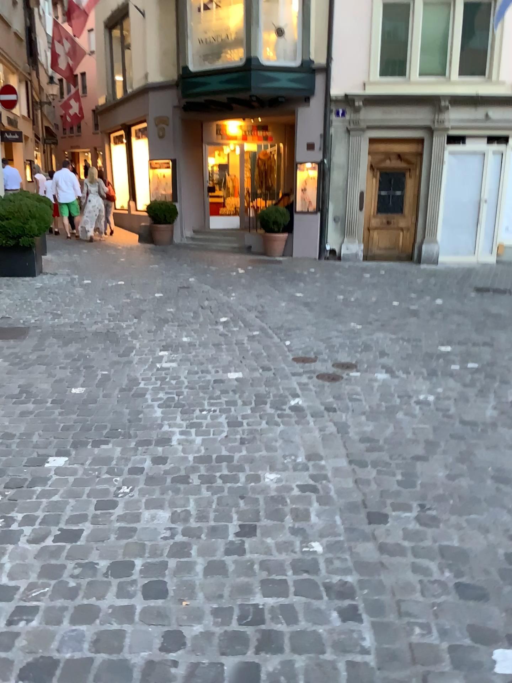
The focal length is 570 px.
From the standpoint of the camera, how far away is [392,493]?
8.28 ft

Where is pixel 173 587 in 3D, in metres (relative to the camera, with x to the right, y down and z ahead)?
(-0.27, 0.85, 1.89)

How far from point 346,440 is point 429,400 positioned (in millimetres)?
822

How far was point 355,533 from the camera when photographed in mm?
2213

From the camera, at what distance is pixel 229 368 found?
14.0 feet

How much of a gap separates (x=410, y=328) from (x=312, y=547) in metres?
3.19

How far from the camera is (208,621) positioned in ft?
5.72

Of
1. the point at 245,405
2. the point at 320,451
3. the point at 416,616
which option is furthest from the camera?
the point at 245,405

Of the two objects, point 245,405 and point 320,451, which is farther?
point 245,405

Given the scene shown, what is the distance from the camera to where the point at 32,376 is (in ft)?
13.0

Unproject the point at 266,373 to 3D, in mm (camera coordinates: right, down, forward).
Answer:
(86, 290, 4156)

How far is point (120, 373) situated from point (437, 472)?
7.69 ft

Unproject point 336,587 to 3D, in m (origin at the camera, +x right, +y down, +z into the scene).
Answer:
(0.27, 0.85, 1.91)

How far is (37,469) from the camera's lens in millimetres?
2664

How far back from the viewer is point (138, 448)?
115 inches

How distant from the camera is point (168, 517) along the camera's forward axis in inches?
90.0

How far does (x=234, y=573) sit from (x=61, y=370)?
102 inches

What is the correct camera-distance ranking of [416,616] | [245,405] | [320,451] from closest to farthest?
[416,616] → [320,451] → [245,405]

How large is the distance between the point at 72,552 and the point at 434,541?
136 centimetres

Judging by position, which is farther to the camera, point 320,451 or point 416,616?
point 320,451

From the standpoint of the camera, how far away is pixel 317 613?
1777mm

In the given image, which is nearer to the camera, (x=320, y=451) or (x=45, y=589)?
(x=45, y=589)

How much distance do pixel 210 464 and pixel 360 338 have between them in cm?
238
